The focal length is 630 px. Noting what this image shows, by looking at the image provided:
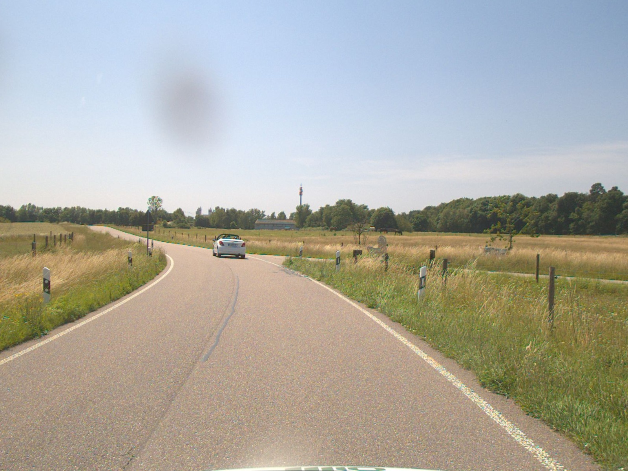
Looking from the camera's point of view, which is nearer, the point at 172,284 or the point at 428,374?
the point at 428,374

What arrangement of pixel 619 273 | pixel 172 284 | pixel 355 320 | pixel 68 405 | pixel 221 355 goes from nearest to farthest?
pixel 68 405
pixel 221 355
pixel 355 320
pixel 172 284
pixel 619 273

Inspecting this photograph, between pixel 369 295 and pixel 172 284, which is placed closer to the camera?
pixel 369 295

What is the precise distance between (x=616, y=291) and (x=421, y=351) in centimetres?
1944

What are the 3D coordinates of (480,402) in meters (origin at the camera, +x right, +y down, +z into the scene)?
(1.60, 1.53, 6.15)

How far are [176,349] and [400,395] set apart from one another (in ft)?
13.0

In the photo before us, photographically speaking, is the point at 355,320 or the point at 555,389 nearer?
the point at 555,389

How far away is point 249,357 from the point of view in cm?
850

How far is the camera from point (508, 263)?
3676cm

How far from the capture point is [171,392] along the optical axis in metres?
6.50

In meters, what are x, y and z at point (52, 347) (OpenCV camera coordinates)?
(-4.03, 1.65, 9.68)

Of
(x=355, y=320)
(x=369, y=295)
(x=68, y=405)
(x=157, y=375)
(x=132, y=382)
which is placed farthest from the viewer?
(x=369, y=295)

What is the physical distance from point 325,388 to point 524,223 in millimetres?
34988

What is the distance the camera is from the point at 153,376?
7.37 meters

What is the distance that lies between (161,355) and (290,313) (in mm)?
4954

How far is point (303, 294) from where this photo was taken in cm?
1822

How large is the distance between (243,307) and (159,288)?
6.92 metres

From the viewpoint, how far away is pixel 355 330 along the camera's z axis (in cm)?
1105

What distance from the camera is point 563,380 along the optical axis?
5827 mm

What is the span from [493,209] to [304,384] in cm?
3405

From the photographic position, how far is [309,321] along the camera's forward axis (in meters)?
12.2

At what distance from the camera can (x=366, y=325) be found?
466 inches

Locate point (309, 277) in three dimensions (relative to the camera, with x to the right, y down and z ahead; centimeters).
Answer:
(-20, 162, 2563)
